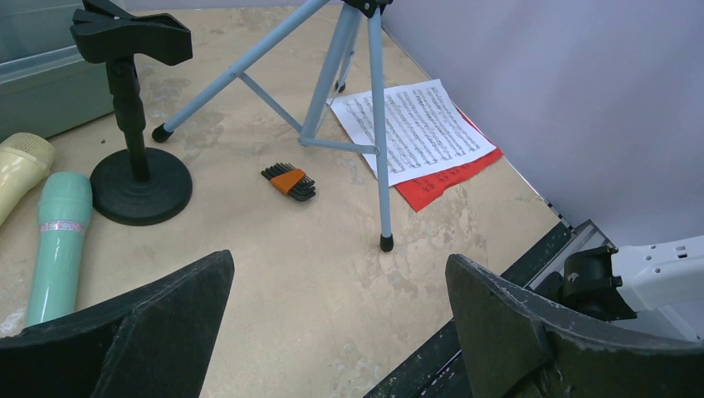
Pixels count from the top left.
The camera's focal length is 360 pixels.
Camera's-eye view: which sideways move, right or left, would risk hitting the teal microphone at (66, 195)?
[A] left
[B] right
A
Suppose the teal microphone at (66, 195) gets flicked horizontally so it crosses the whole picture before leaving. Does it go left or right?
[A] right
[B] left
A
